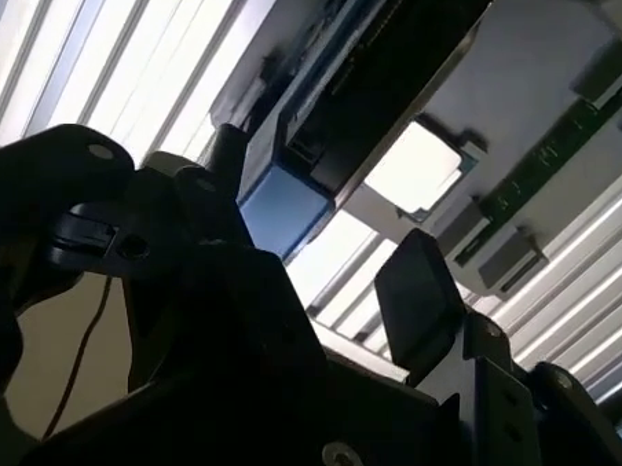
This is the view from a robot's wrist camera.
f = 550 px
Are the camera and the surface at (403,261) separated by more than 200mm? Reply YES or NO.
NO.
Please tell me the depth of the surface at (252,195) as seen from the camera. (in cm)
14.1cm.
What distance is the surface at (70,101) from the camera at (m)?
0.287m from the camera.
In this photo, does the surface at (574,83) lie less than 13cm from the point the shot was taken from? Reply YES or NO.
NO.
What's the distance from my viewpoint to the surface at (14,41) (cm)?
Estimated at 27.1cm.
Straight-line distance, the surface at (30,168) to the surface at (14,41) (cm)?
Estimated: 22.9cm.
